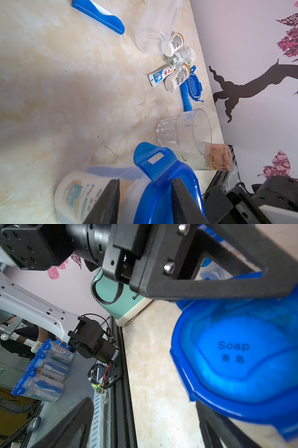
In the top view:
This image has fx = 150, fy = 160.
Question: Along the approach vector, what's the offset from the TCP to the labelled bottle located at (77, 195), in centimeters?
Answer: About 2.7 cm.

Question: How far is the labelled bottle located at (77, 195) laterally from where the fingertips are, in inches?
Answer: About 2.5 in left.

